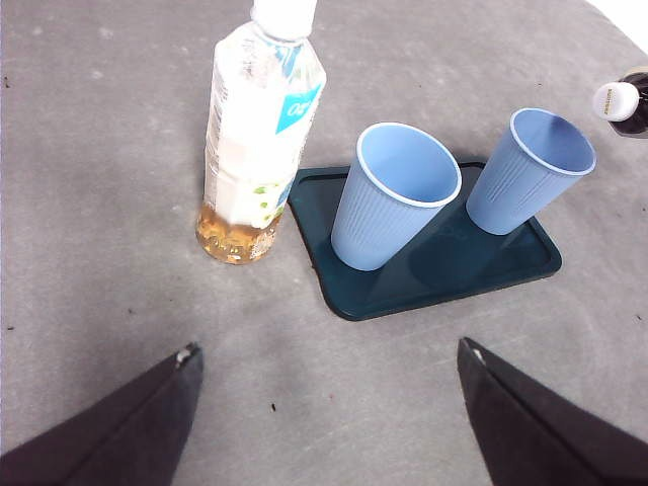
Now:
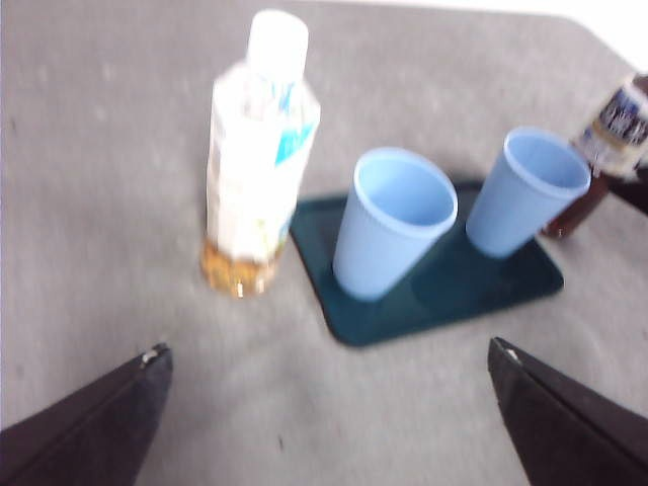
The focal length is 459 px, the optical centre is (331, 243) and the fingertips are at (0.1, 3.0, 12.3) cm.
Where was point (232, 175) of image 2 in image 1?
[232, 141]
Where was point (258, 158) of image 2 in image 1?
[260, 125]
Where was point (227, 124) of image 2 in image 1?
[229, 85]
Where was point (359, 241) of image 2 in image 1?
[360, 213]
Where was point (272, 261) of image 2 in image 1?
[270, 230]
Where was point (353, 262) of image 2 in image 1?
[352, 234]
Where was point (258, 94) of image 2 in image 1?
[262, 57]
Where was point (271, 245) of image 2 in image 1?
[270, 214]
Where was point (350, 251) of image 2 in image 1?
[350, 223]
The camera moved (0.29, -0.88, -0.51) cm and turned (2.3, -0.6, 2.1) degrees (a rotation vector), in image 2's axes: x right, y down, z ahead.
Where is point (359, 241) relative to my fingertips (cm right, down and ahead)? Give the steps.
Same point in image 1: (360, 213)
Lens distortion: small, but the parallax is too slight for a reliable depth
Estimated depth: about 34.8 cm
Right of the camera = (x - centre x) * depth / focal length = (359 - 331) * 34.8 / 459 = 2.1 cm
Down from the camera = (y - centre y) * depth / focal length = (241 - 243) * 34.8 / 459 = -0.2 cm
From the fingertips = (right, down, depth) - fingertips = (2.1, -0.2, 34.8) - (0.1, 3.0, 12.3) = (2.0, -3.2, 22.5) cm
Would the fingertips close on that exact spot? no
